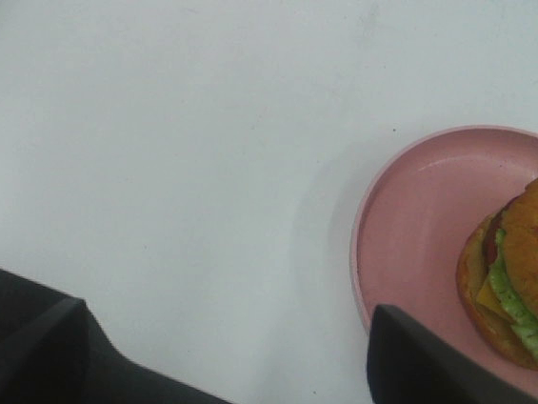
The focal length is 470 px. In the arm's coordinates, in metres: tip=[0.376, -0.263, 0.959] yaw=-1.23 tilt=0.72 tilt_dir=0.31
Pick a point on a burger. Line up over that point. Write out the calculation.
Burger: pixel (511, 278)
Where the gripper would land: (217, 368)
Gap right in the picture ≈ 0.162 m
Gap up in the picture ≈ 0.046 m
Picture right, in the arm's axes = (cos(yaw), sin(yaw)) = (cos(-1.23), sin(-1.23)) = (0.334, -0.942)
Picture up, in the arm's axes = (-sin(yaw), cos(yaw)) = (0.942, 0.334)
Move = gap right * picture right + gap up * picture up = 0.162 * (0.334, -0.942) + 0.046 * (0.942, 0.334) = (0.097, -0.137) m
Target = tip + move = (0.376, -0.263) + (0.097, -0.137) = (0.473, -0.400) m
Length of the move = sqrt(0.097^2 + (-0.137)^2) = 0.168 m
Lined up before the move (within 0.02 m)? 0.168 >= 0.02, so no
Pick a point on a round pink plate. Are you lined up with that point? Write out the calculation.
Round pink plate: pixel (405, 219)
Where the gripper would land: (217, 368)
Gap right in the picture ≈ 0.132 m
Gap up in the picture ≈ 0.101 m
Picture right, in the arm's axes = (cos(yaw), sin(yaw)) = (cos(-1.23), sin(-1.23)) = (0.334, -0.942)
Picture up, in the arm's axes = (-sin(yaw), cos(yaw)) = (0.942, 0.334)
Move = gap right * picture right + gap up * picture up = 0.132 * (0.334, -0.942) + 0.101 * (0.942, 0.334) = (0.139, -0.091) m
Target = tip + move = (0.376, -0.263) + (0.139, -0.091) = (0.515, -0.354) m
Length of the move = sqrt(0.139^2 + (-0.091)^2) = 0.166 m
Lined up (within 0.02 m)? 0.166 >= 0.02, so no
